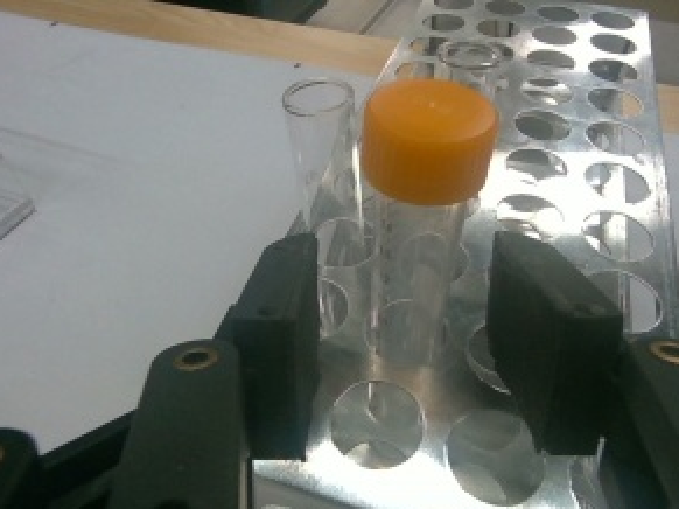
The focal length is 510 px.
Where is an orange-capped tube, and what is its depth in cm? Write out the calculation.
Pixel: (432, 120)
Edge pixels: (362, 142), (493, 142)
Span in the image = 493 − 362 = 131 px
Physical span ≈ 2.0 cm
Depth = focal length × physical span ÷ span in the image = 510 × 2.0 ÷ 131 = 7.8 cm
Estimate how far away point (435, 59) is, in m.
0.200
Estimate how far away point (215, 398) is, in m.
0.064
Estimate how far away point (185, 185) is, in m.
0.262
